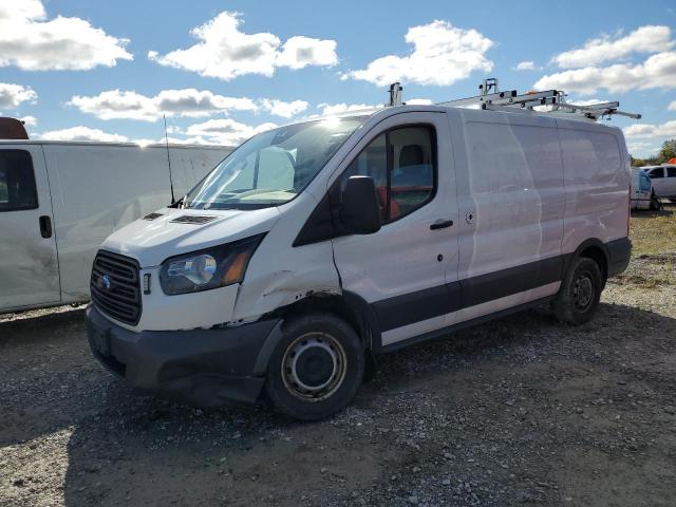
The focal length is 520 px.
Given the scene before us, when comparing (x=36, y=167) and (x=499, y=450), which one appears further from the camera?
(x=36, y=167)

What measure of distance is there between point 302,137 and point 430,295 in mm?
1555

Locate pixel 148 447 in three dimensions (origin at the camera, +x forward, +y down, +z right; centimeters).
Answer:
(336, 124, -122)

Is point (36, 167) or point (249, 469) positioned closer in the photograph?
point (249, 469)

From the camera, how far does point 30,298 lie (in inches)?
219

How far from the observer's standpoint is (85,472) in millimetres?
3090

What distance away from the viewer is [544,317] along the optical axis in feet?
19.2

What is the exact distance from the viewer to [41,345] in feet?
18.1

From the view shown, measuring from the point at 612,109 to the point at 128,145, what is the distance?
19.7 ft

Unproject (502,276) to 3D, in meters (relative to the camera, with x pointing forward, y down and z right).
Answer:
(4.54, 0.20, 1.43)

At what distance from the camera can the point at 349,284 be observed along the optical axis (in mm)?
3555

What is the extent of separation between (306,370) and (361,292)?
647mm

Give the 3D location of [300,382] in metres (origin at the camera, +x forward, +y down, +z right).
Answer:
(3.45, 0.85, -0.25)

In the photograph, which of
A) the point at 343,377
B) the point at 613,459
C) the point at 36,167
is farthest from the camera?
the point at 36,167

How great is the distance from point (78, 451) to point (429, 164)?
3.14m

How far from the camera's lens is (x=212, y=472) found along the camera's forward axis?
9.95 feet

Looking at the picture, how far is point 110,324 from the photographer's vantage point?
11.5ft

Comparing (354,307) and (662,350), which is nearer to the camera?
(354,307)

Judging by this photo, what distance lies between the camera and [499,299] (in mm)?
4582

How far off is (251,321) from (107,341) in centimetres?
100

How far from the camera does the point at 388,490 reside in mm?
2807

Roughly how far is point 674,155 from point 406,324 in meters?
68.7

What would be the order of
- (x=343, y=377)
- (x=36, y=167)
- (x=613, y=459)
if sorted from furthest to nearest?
1. (x=36, y=167)
2. (x=343, y=377)
3. (x=613, y=459)
